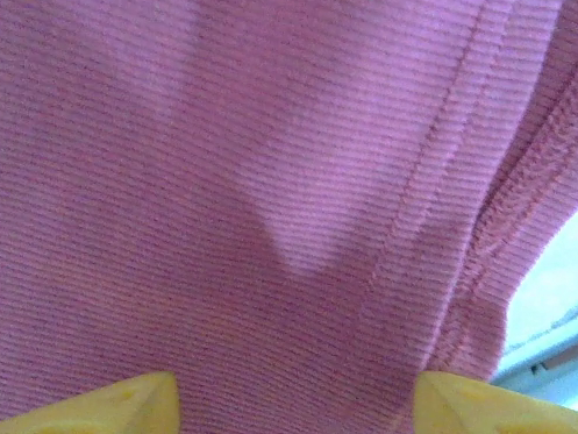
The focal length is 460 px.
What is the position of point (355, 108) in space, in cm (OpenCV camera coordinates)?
(1.2, -1.9, 8.2)

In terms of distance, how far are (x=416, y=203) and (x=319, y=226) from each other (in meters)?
0.020

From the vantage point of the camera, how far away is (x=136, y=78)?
0.272 ft

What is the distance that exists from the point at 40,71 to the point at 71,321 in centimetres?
5.1

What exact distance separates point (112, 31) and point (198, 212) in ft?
0.116

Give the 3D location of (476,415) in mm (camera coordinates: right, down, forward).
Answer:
(29, 31, 70)

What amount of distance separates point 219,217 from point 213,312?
0.87 inches

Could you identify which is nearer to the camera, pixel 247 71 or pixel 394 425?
pixel 247 71

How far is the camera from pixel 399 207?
0.091 meters

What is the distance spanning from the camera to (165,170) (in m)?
0.088

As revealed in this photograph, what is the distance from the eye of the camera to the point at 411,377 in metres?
0.099

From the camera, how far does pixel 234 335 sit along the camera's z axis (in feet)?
0.326

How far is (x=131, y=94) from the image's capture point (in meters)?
0.084

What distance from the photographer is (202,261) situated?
0.094 meters

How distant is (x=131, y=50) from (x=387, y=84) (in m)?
0.046

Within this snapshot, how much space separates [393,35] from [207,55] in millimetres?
33

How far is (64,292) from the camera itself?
96mm

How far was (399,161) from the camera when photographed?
87mm

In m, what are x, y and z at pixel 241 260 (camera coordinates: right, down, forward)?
(-0.010, 0.009, 0.095)
